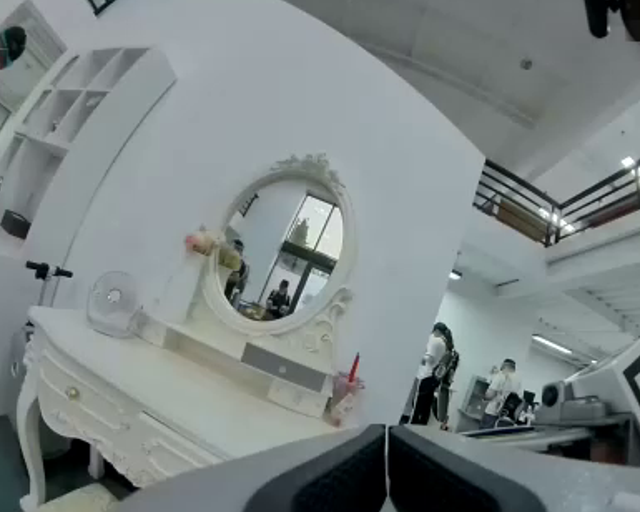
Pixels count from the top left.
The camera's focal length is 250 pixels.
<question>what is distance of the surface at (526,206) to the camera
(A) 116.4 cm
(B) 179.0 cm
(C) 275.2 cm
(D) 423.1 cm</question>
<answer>C</answer>
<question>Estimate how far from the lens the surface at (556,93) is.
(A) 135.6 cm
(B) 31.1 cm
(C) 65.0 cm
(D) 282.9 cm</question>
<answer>D</answer>
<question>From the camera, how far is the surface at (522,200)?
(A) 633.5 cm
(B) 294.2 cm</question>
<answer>B</answer>
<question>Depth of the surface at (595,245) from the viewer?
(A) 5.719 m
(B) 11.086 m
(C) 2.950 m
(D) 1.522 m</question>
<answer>D</answer>
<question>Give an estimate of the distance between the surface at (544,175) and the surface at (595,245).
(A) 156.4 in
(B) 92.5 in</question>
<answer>B</answer>
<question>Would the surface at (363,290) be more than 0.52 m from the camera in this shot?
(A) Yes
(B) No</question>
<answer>A</answer>
